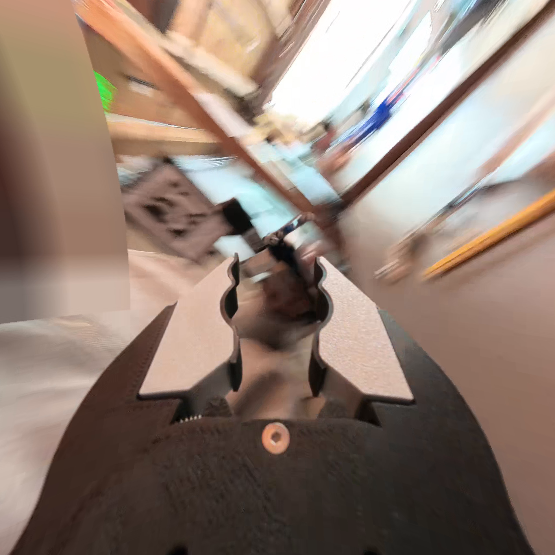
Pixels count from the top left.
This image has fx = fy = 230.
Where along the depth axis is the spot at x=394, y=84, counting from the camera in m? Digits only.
3.90
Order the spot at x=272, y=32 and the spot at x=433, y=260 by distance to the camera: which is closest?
spot at x=433, y=260
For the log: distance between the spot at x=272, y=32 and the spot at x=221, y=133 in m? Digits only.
4.73
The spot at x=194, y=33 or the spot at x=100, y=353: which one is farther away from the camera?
spot at x=194, y=33
